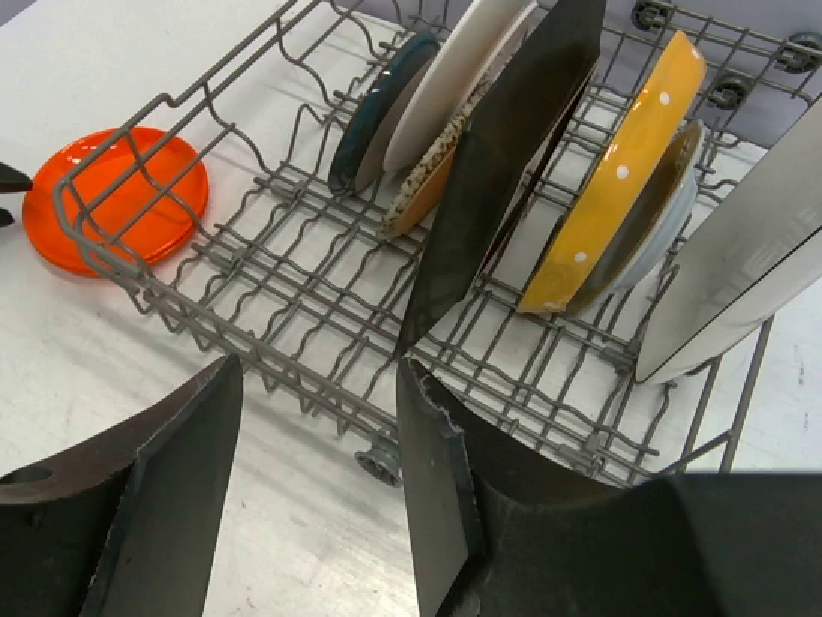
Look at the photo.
Planning a pinch grasp: is the yellow plate seen at (x=657, y=111) narrower than the 2 inches finger gap? Return a boolean. true
Compute the depth of the yellow plate seen at (x=657, y=111) in camera coordinates. (Unit: inches) 11.5
Tell me the actual length of the yellow plate seen at (x=657, y=111). (Unit: inches) 6.5
If I'm looking through this camera, how far away is the orange plate seen at (x=164, y=227) in inches? 18.8
